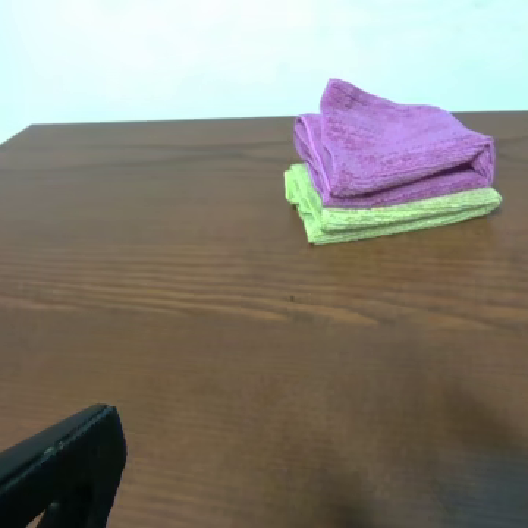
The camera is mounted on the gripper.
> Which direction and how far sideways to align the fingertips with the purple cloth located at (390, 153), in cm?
Right by 4.1cm.
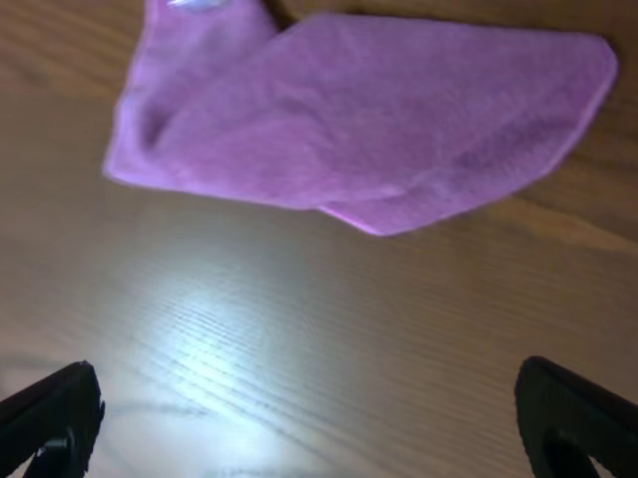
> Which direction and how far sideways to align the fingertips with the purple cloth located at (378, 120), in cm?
Right by 4.6cm.
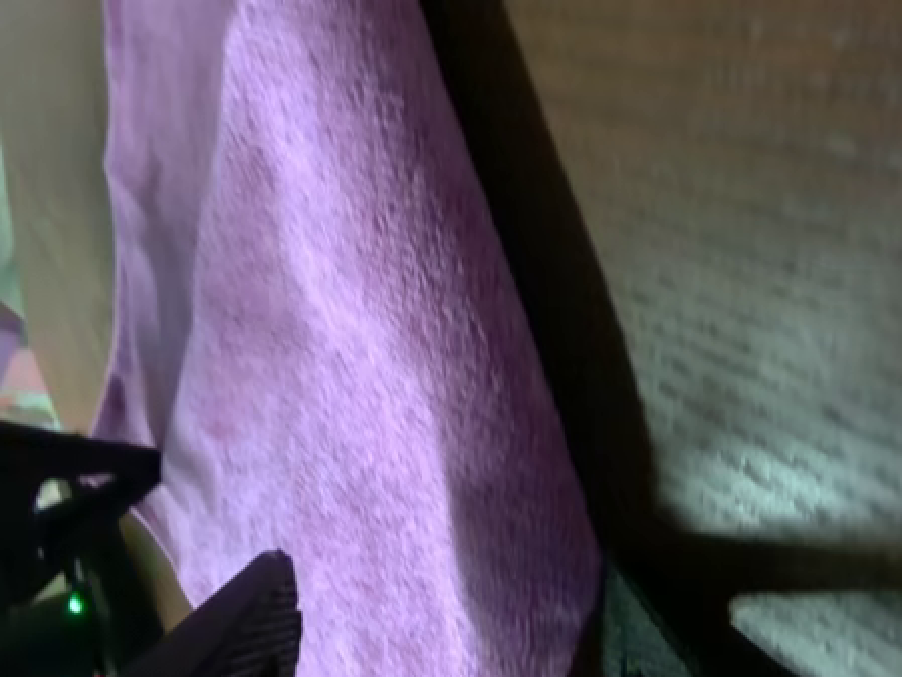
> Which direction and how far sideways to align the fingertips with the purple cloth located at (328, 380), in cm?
Left by 2.6cm.
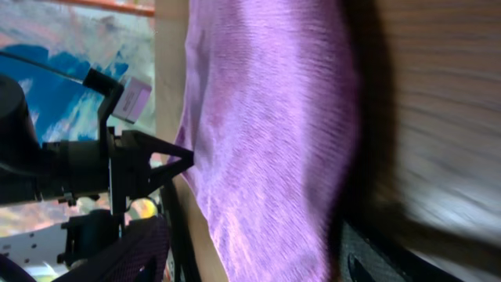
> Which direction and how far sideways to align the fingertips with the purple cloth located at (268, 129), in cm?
Right by 1.1cm.
